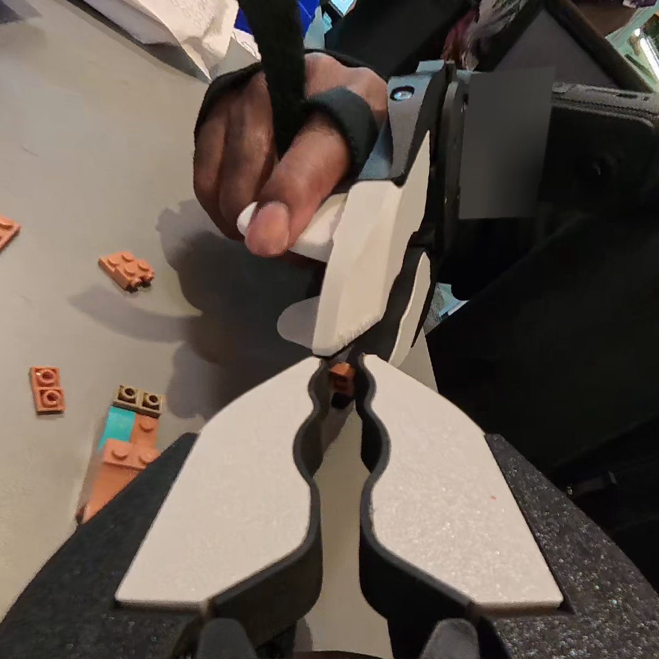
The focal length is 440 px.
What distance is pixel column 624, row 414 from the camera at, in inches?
About 9.6 inches
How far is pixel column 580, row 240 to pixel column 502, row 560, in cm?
About 31.1 centimeters
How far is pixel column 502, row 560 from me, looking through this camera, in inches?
About 2.5 inches
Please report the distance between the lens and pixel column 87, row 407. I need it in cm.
About 15.9 centimeters
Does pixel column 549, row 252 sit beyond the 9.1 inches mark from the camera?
Yep
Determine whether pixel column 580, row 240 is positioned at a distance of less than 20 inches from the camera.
Yep
